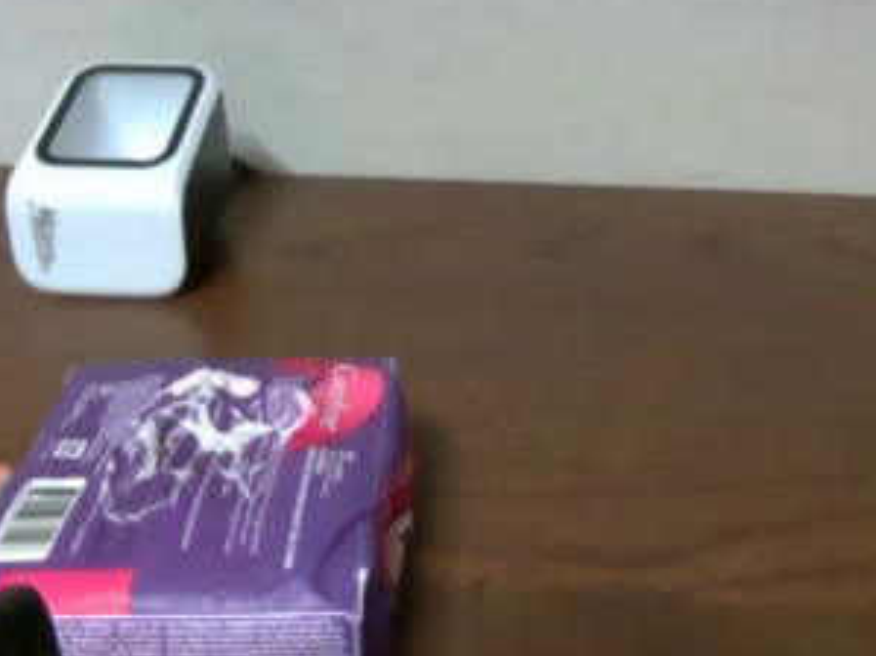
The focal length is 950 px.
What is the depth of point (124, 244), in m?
0.459
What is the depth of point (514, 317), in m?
0.471
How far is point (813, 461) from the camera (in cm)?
37.9
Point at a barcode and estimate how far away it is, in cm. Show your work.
Pixel: (24, 537)
Opposite edges: (10, 561), (58, 481)
Size in the image = √((58 − 10)² + (561 − 481)²) = 93 px
Real size ≈ 2.7 cm
Distance = focal length × real size / size in the image = 950 × 2.7 / 93 = 27.6 cm
